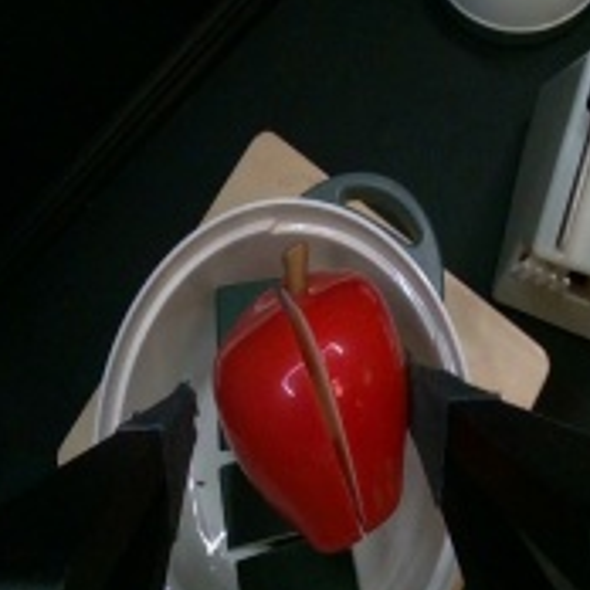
> what is distance of the tan board at (262, 167) to the camera
Give it in centimetres. Answer in JSON.
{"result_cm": 24.4}
> distance camera the point at (506, 361)
Give it in centimetres. Answer in JSON.
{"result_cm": 20.7}
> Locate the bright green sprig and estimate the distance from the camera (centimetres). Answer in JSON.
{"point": null, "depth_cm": null}
